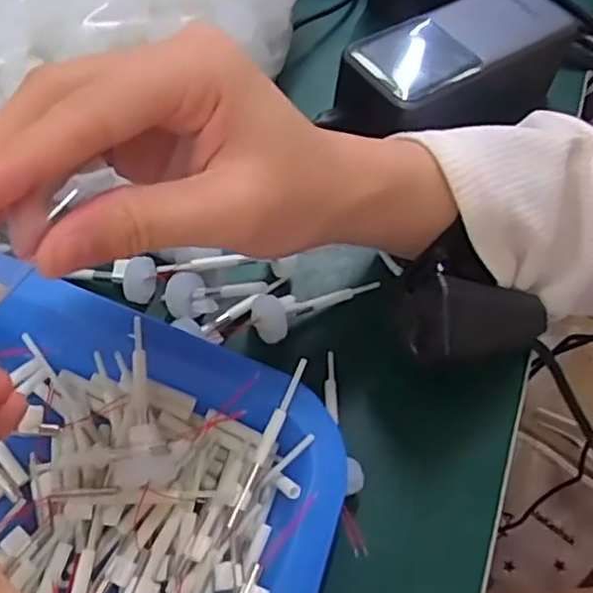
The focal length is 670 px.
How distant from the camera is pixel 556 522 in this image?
0.833 m

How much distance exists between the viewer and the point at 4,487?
0.785 ft

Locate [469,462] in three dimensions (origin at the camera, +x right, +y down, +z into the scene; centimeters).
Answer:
(7.1, 6.9, 28.2)

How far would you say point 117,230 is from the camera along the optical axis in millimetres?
177

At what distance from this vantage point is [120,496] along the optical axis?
23.1 cm

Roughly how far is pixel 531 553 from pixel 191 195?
0.811 metres

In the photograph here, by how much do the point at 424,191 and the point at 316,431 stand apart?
9.6cm

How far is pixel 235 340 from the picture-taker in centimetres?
29.5

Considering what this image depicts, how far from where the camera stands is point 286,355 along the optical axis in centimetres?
29.4

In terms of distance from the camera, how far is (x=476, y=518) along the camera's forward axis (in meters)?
0.269

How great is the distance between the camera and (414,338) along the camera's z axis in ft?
0.824

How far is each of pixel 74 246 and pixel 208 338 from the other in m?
0.123

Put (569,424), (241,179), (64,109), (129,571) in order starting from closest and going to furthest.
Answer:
(64,109) < (241,179) < (129,571) < (569,424)

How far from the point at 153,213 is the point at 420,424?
16.4 cm

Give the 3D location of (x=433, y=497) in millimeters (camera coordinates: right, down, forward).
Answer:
(55, 82, 276)

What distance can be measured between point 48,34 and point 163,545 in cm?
21.4

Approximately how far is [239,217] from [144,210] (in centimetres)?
2.7

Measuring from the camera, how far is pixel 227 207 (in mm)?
188

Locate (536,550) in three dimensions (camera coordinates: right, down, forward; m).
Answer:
(0.294, 0.313, 0.843)

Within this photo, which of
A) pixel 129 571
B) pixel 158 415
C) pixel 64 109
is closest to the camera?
pixel 64 109

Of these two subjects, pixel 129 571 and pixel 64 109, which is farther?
pixel 129 571
